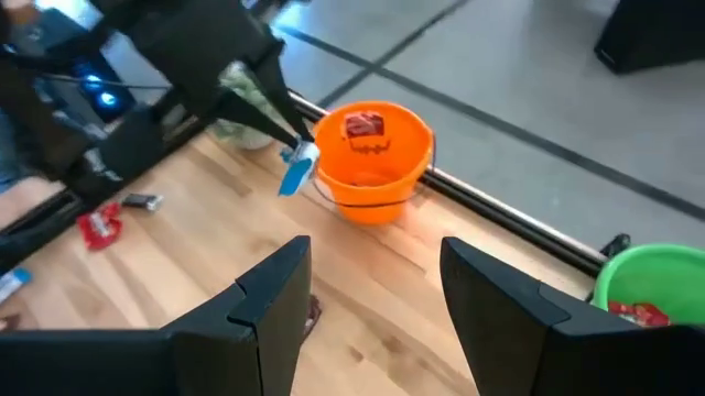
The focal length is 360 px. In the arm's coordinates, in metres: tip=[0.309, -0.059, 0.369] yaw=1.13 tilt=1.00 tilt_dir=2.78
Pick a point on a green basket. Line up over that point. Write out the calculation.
Green basket: at (654, 273)
Where the gripper would land: below the image
Error right in the image ~ 0.282 m
Error up in the image ~ 0.108 m
Image right, in the arm's axes = (cos(yaw), sin(yaw)) = (cos(1.13), sin(1.13)) = (0.427, 0.904)
Image up, in the arm's axes = (-sin(yaw), cos(yaw)) = (-0.904, 0.427)
Move = error right * image right + error up * image up = 0.282 * (0.427, 0.904) + 0.108 * (-0.904, 0.427) = (0.023, 0.301) m
New position = tip + move = (0.309, -0.059) + (0.023, 0.301) = (0.332, 0.242) m
Distance to move = sqrt(0.023**2 + 0.301**2) = 0.302 m
Lined up to begin with (within 0.02 m)? 0.302 >= 0.02, so no
